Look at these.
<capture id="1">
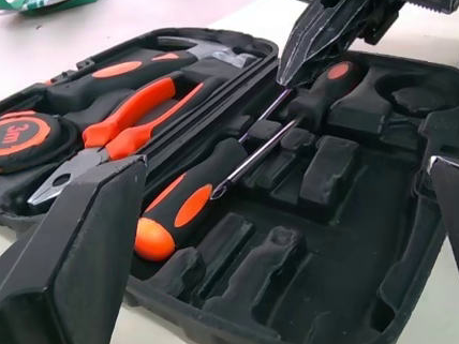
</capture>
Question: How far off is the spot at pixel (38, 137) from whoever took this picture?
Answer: Around 247 mm

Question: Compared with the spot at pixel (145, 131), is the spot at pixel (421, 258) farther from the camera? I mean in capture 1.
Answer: No

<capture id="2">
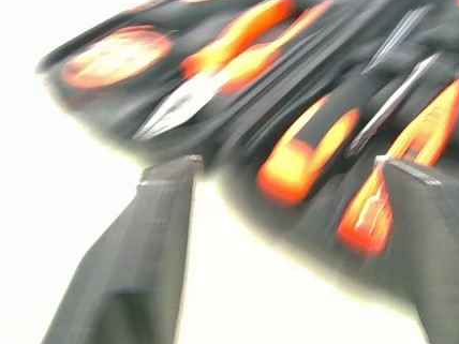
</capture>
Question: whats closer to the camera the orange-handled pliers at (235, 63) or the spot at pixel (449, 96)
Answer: The spot at pixel (449, 96)

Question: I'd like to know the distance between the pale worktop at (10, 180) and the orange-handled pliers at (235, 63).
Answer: Around 128 mm

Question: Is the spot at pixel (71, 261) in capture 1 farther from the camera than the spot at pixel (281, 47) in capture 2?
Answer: No

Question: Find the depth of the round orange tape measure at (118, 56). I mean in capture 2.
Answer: Around 230 mm

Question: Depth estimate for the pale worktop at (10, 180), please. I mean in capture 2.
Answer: Around 220 mm

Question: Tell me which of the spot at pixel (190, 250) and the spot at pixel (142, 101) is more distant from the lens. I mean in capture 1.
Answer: The spot at pixel (142, 101)

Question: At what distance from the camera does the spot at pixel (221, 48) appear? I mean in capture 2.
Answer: Around 225 mm

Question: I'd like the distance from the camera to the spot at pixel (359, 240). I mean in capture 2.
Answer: Around 138 mm

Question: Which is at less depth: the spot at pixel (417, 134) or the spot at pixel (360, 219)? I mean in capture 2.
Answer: The spot at pixel (360, 219)

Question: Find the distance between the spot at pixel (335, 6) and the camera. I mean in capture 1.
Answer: Around 240 mm

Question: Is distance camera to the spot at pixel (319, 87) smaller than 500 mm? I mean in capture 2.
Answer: Yes

